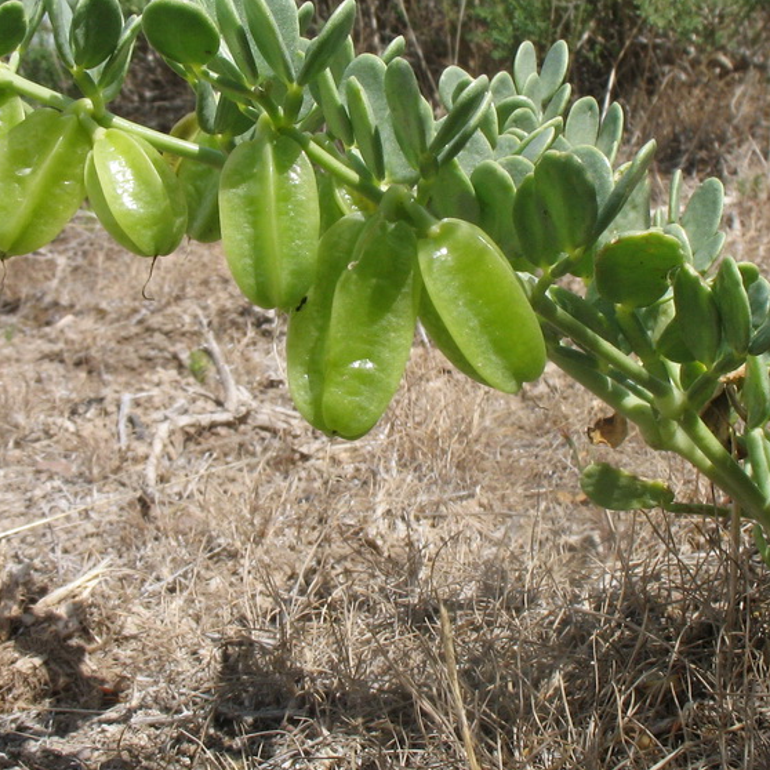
1. Before I go further, how long is the green seed pod at (x=353, y=324)?
3 cm.
2. Measured side to side, is the green seed pod at (x=353, y=324) larger than 3 cm? Answer yes or no.
No.
3. What distance is the green seed pod at (x=353, y=324) from the camera at?
18 cm.
4. Please tell me the depth of the green stem at (x=57, y=100) as seen from the camera.
21 cm.
